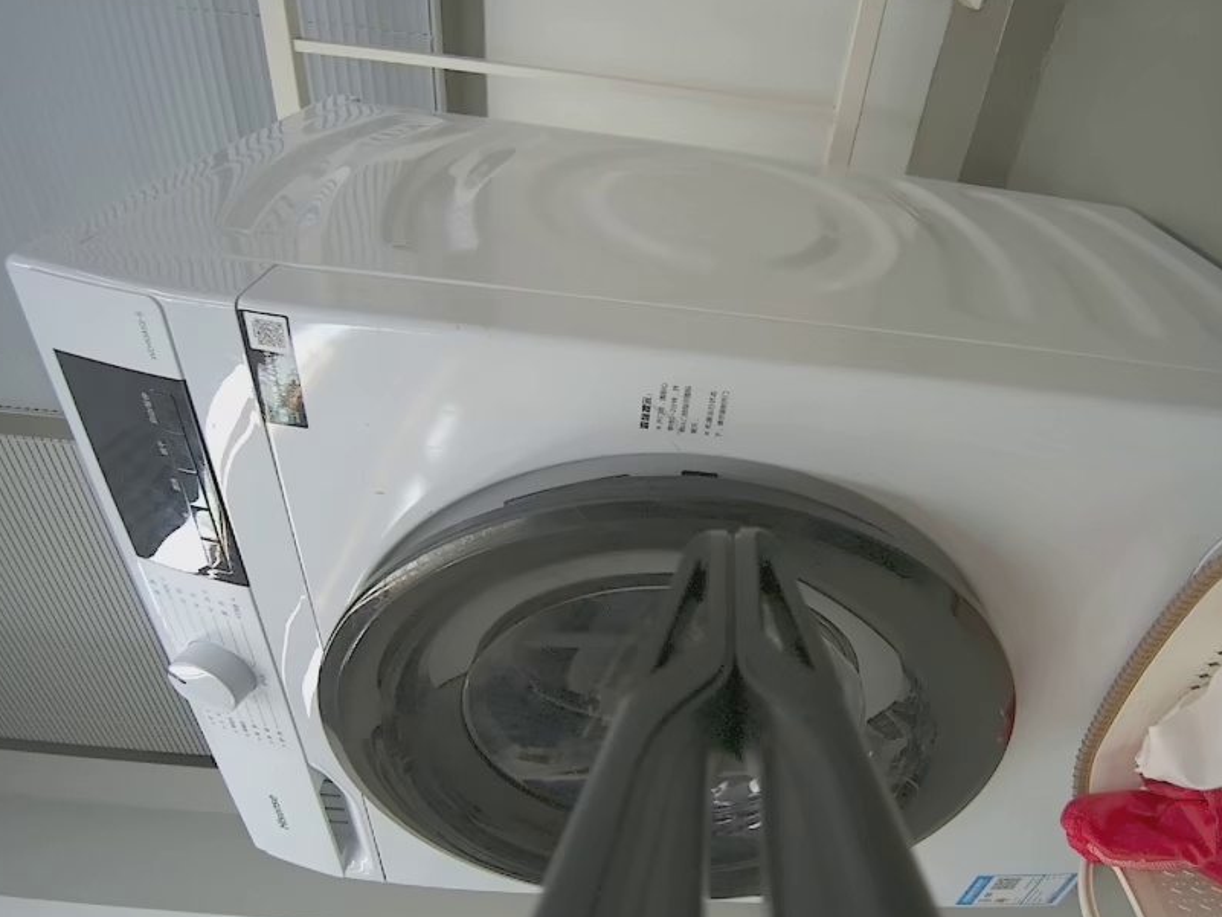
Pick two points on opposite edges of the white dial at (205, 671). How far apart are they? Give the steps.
Physical size ≈ 5.3 cm
Opposite edges: (184, 650), (237, 703)
Size in pixels = sqrt((237 - 184)^2 + (703 - 650)^2) = 75 px
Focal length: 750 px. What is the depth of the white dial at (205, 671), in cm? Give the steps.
Depth = focal length * physical size / size in pixels = 750 * 5.3 / 75 = 53.0 cm
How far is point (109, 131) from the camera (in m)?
1.077
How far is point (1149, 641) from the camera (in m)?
0.495
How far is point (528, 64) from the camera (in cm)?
117.9
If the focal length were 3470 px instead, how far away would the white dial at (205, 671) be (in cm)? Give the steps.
Depth = focal length * physical size / size in pixels = 3470 * 5.3 / 75 = 245.2 cm
